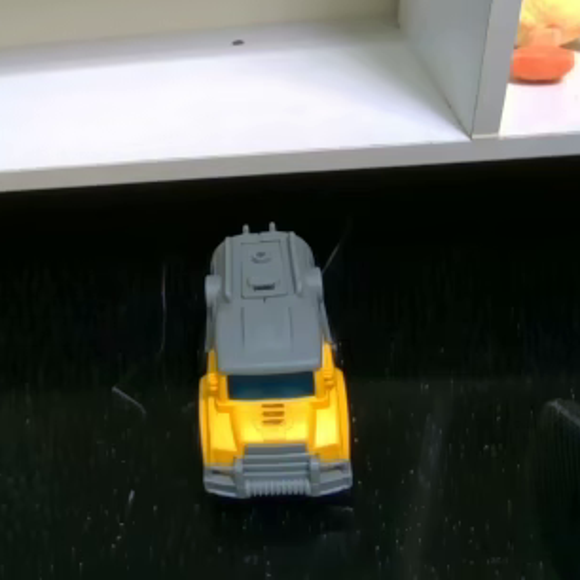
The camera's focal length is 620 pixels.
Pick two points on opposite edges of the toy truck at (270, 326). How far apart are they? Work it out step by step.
Real size ≈ 11.0 cm
Edge pixels: (266, 231), (277, 494)
Apparent size = √((277 − 266)² + (494 − 231)²) = 263 px
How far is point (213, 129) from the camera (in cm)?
31.8
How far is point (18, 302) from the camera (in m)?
0.370
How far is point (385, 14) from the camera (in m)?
0.432
